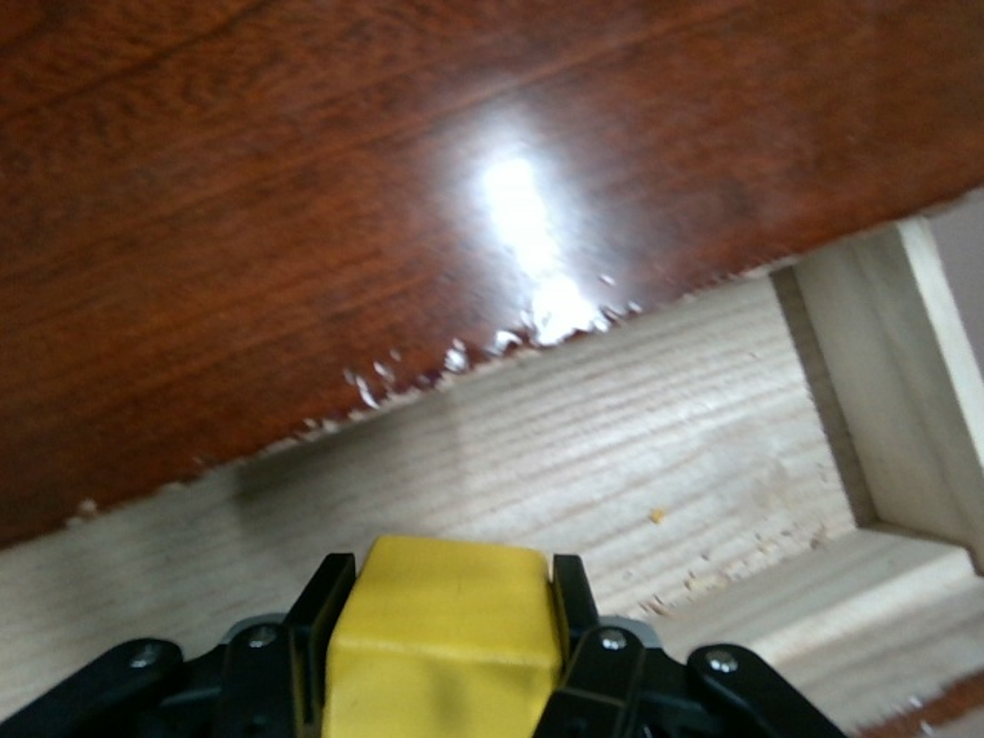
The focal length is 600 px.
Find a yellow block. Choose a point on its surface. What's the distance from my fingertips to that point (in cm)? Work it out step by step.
Where the fingertips would meet: at (456, 588), depth ≈ 16.4 cm
Yellow block: at (446, 646), depth ≈ 12.0 cm
Ahead = object depth − fingertip depth = 12.0 − 16.4 = -4.4 cm
Right of the fingertips ≈ 0.1 cm
Down from the fingertips ≈ -0.4 cm
Total distance = √(ahead² + right² + down²) = √((-4.4)² + 0.1² + (-0.4)²) = 4.4 cm
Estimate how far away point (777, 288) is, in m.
0.218
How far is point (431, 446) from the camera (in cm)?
20.1
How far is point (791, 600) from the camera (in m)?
0.189
